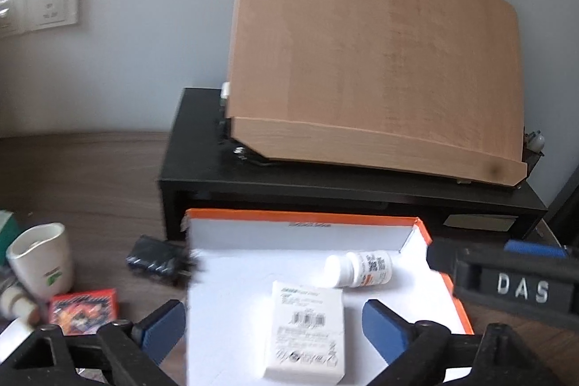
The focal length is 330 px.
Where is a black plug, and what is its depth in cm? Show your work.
Location: (159, 259)
Edges: (131, 250), (195, 271)
Apparent span = √((195 − 131)² + (271 − 250)²) = 67 px
Real span ≈ 5.9 cm
Depth = focal length × real span / apparent span = 330 × 5.9 / 67 = 29.1 cm
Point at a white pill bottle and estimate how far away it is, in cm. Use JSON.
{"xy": [360, 268], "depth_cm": 27.9}
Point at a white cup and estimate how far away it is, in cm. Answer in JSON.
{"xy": [41, 263], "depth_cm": 20.7}
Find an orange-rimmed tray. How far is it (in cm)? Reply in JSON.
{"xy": [418, 224], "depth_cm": 31.0}
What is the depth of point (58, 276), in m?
0.223
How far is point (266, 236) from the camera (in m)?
0.300
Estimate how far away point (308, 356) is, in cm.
22.0
